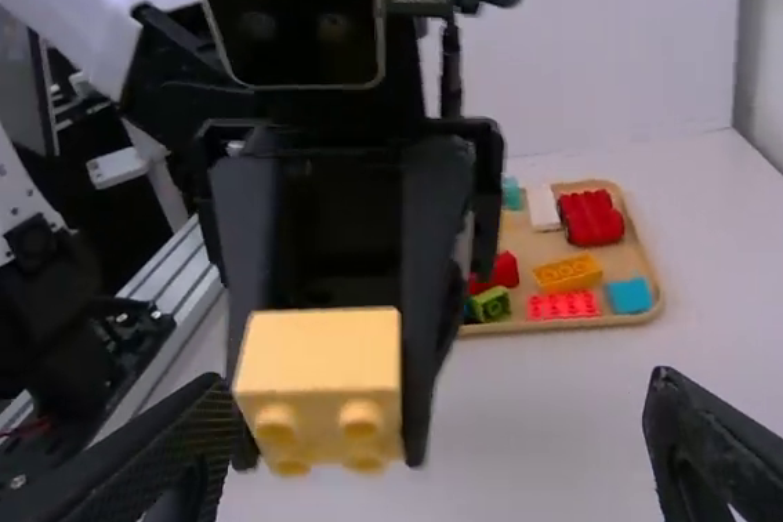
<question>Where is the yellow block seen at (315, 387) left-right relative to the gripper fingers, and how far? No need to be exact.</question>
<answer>Roughly 2 centimetres left for the yellow block seen at (315, 387).</answer>
